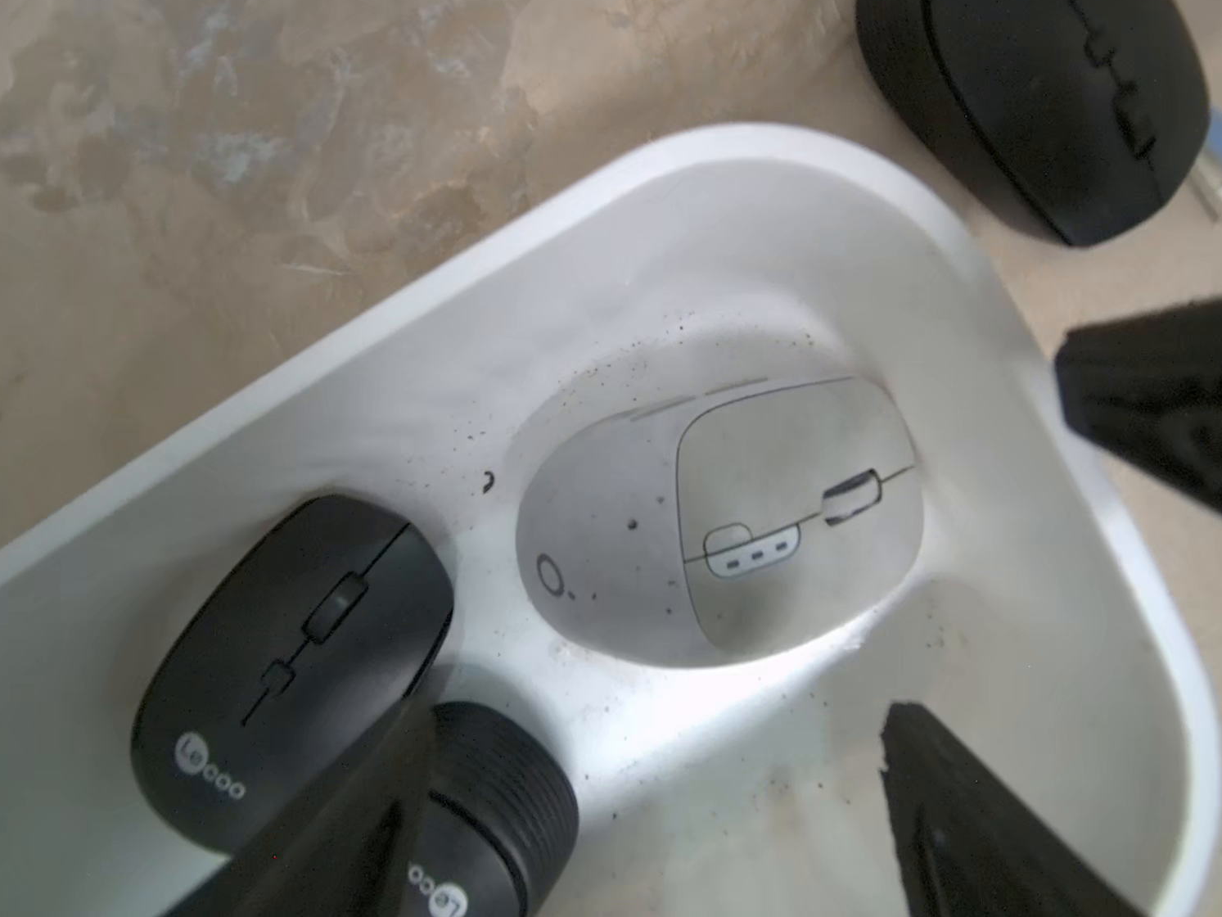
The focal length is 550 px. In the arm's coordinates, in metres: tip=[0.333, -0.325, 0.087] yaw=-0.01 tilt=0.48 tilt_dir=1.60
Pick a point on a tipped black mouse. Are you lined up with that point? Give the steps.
Tipped black mouse: pixel (499, 810)
Where the gripper would land: (669, 646)
Offset right in the picture: about -0.043 m
Offset up in the picture: about -0.041 m
Picture right, in the arm's axes = (cos(yaw), sin(yaw)) = (cos(-0.01), sin(-0.01)) = (1.000, -0.010)
Picture up, in the arm's axes = (-sin(yaw), cos(yaw)) = (0.010, 1.000)
Move = offset right * picture right + offset up * picture up = -0.043 * (1.000, -0.010) + (-0.041) * (0.010, 1.000) = (-0.043, -0.041) m
New position = tip + move = (0.333, -0.325) + (-0.043, -0.041) = (0.290, -0.366) m
Length of the move = sqrt((-0.043)^2 + (-0.041)^2) = 0.059 m
Lined up (within 0.02 m)? 0.059 >= 0.02, so no
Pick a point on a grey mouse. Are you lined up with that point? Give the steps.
Grey mouse: pixel (720, 528)
Where the gripper would land: (669, 646)
Offset right in the picture: about 0.012 m
Offset up in the picture: about 0.027 m
Picture right, in the arm's axes = (cos(yaw), sin(yaw)) = (cos(-0.01), sin(-0.01)) = (1.000, -0.010)
Picture up, in the arm's axes = (-sin(yaw), cos(yaw)) = (0.010, 1.000)
Move = offset right * picture right + offset up * picture up = 0.012 * (1.000, -0.010) + 0.027 * (0.010, 1.000) = (0.012, 0.027) m
New position = tip + move = (0.333, -0.325) + (0.012, 0.027) = (0.345, -0.298) m
Length of the move = sqrt(0.012^2 + 0.027^2) = 0.030 m
Lined up (within 0.02 m)? 0.030 >= 0.02, so no
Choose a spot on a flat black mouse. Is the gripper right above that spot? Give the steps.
Flat black mouse: pixel (295, 665)
Where the gripper would land: (669, 646)
Offset right in the picture: about -0.092 m
Offset up in the picture: about -0.006 m
Picture right, in the arm's axes = (cos(yaw), sin(yaw)) = (cos(-0.01), sin(-0.01)) = (1.000, -0.010)
Picture up, in the arm's axes = (-sin(yaw), cos(yaw)) = (0.010, 1.000)
Move = offset right * picture right + offset up * picture up = -0.092 * (1.000, -0.010) + (-0.006) * (0.010, 1.000) = (-0.092, -0.005) m
New position = tip + move = (0.333, -0.325) + (-0.092, -0.005) = (0.241, -0.330) m
Length of the move = sqrt((-0.092)^2 + (-0.005)^2) = 0.092 m
Lined up (within 0.02 m)? 0.092 >= 0.02, so no
